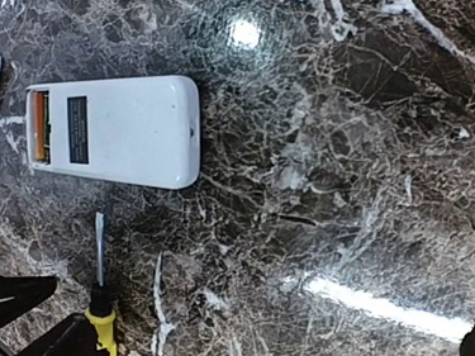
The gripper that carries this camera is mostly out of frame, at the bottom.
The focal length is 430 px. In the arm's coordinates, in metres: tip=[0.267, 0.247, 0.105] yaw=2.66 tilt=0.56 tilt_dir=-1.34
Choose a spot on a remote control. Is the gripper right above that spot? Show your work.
Remote control: pixel (122, 132)
Spot straight below the gripper: (366, 239)
Gap right in the picture ~ -0.118 m
Gap up in the picture ~ 0.046 m
Picture right, in the arm's axes = (cos(yaw), sin(yaw)) = (cos(2.66), sin(2.66)) = (-0.886, 0.463)
Picture up, in the arm's axes = (-sin(yaw), cos(yaw)) = (-0.463, -0.886)
Move = gap right * picture right + gap up * picture up = -0.118 * (-0.886, 0.463) + 0.046 * (-0.463, -0.886) = (0.083, -0.095) m
Target = tip + move = (0.267, 0.247) + (0.083, -0.095) = (0.350, 0.152) m
Length of the move = sqrt(0.083**2 + (-0.095)**2) = 0.126 m
Lined up (within 0.02 m)? 0.126 >= 0.02, so no
